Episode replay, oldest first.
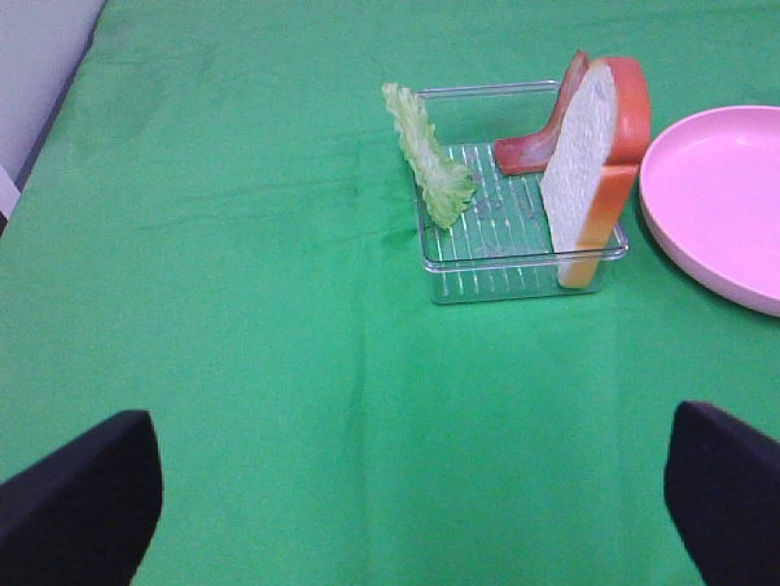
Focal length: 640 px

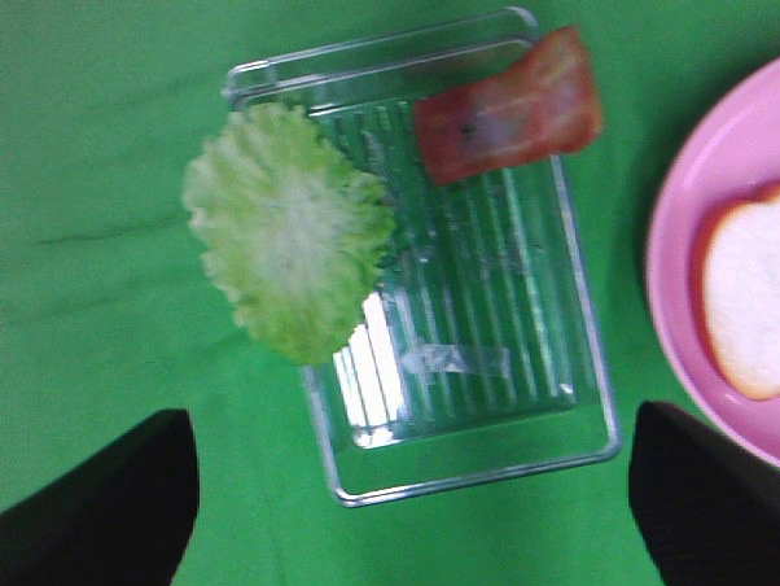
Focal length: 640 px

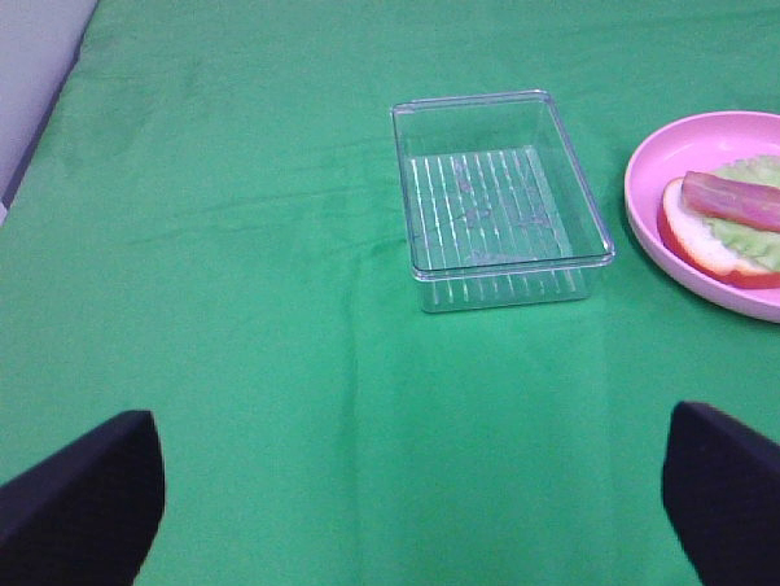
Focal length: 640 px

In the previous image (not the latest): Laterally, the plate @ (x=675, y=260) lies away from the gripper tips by thirteen centimetres to the right.
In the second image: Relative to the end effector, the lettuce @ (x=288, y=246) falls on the left.
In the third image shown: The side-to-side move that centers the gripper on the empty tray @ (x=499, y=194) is eight centimetres to the right.
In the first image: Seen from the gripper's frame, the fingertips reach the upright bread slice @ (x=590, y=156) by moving eleven centimetres to the right, zero centimetres up and thirty centimetres forward.
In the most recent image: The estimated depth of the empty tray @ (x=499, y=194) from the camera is fifty-two centimetres.
